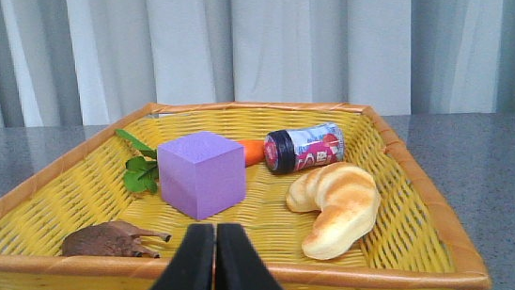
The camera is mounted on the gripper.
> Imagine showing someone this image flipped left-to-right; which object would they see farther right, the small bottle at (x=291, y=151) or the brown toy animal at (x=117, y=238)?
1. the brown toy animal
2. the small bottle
1
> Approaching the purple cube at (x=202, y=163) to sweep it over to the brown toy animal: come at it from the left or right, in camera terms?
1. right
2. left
1
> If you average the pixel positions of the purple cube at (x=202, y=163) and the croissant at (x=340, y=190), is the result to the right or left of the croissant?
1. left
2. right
1
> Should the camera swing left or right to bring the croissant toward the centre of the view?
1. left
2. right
2
